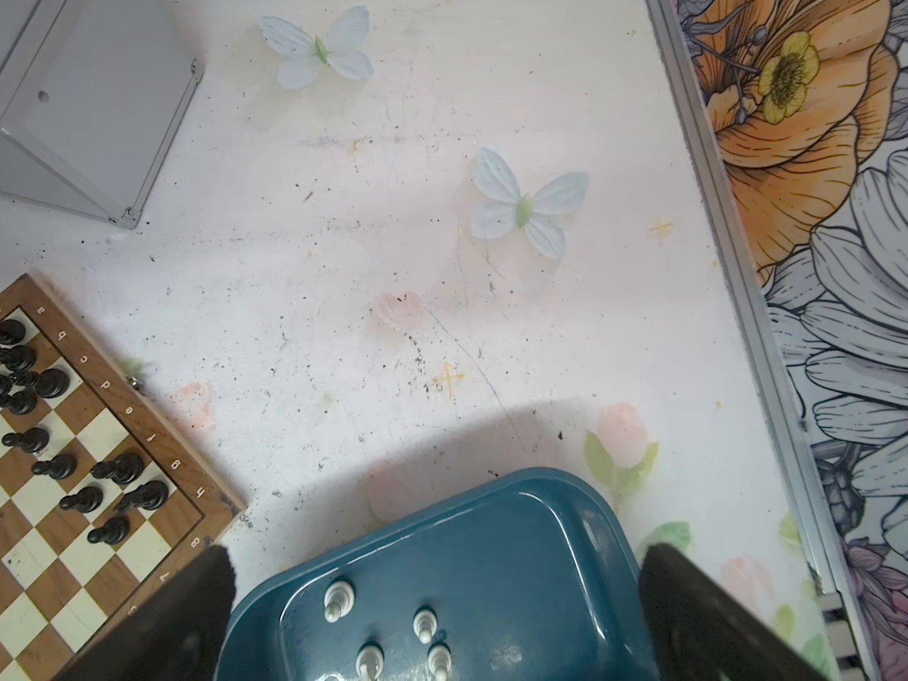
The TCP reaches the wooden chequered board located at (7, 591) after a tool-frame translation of 27.5 centimetres left, 17.4 centimetres down and 11.0 centimetres forward.
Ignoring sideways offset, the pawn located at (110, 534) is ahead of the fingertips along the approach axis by 12.6 centimetres.
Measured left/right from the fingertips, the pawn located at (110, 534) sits 20.9 centimetres left.
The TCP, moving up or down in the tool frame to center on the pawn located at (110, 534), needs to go 14.5 centimetres down.
